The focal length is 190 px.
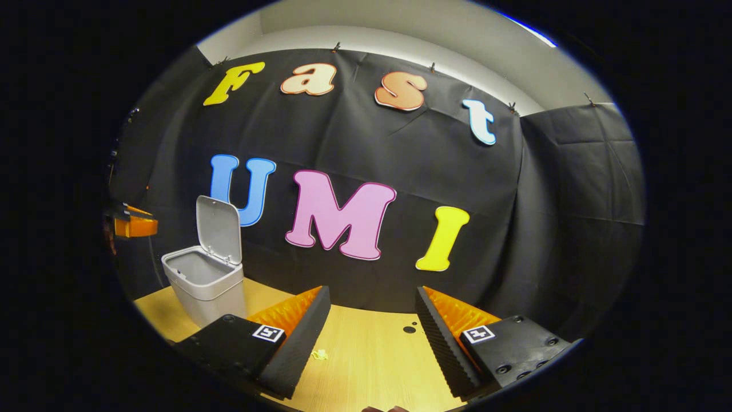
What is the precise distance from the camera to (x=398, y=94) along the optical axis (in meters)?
0.606

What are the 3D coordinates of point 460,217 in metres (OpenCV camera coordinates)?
(0.389, 0.032, 0.706)

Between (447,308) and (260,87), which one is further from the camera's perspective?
(260,87)

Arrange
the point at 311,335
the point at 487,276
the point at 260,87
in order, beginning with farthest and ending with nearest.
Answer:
the point at 487,276
the point at 260,87
the point at 311,335

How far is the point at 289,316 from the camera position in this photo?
0.286 ft

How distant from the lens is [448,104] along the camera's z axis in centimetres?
61.6

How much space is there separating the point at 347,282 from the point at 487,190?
0.773 m

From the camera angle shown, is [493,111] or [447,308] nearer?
[447,308]

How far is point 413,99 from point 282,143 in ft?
1.870

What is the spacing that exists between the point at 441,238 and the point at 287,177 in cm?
68.6

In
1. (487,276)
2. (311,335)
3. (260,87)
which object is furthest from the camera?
(487,276)

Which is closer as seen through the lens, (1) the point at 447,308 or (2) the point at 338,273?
(1) the point at 447,308

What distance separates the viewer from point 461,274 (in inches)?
29.88

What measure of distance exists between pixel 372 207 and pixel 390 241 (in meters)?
0.170

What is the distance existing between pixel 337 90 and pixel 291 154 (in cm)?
35.2

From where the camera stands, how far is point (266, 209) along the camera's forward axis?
673 mm

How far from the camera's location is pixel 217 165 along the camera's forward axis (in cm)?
53.6

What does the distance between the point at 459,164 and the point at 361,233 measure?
0.509 m

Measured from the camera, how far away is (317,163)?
2.130 ft

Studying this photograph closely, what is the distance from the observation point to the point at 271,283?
29.02 inches

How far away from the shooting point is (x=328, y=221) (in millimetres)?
691

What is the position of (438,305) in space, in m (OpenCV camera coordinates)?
(0.048, 0.072, 0.101)

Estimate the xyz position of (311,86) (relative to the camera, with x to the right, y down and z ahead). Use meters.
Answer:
(-0.237, -0.597, 0.590)
